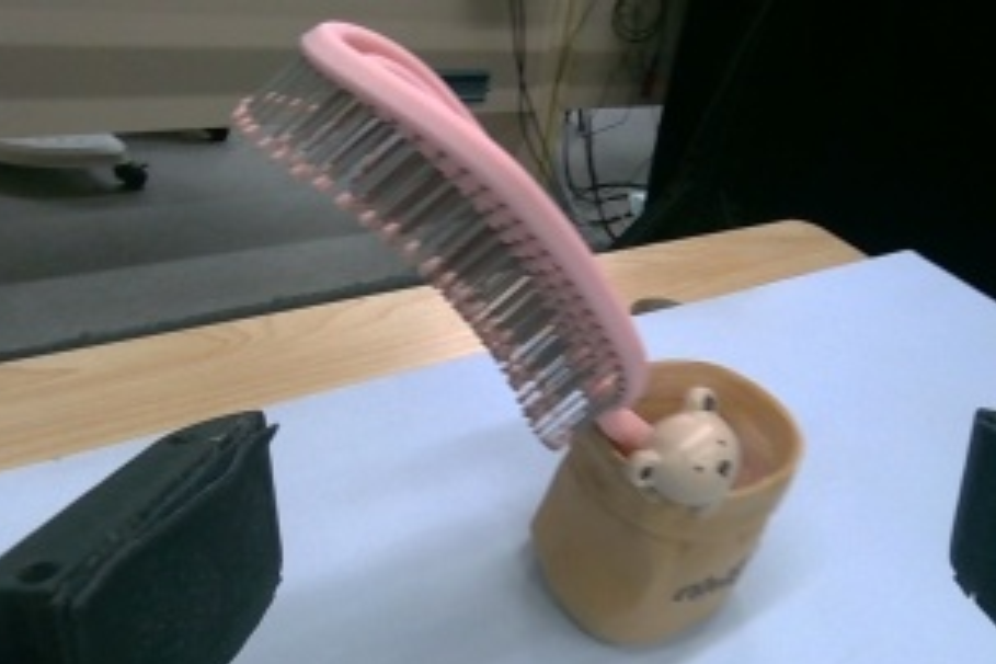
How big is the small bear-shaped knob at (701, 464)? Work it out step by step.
Actual size ≈ 2.7 cm
Edges: (659, 422), (728, 492)
Size in pixels = √((728 - 659)² + (492 - 422)²) = 98 px
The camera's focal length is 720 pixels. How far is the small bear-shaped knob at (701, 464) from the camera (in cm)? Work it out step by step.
Depth = focal length × actual size / size in pixels = 720 × 2.7 / 98 = 19.8 cm
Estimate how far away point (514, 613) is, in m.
0.262
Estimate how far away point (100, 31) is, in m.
1.067
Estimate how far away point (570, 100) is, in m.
1.591
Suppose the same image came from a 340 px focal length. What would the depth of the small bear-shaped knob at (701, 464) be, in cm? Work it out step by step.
Depth = focal length × actual size / size in pixels = 340 × 2.7 / 98 = 9.4 cm
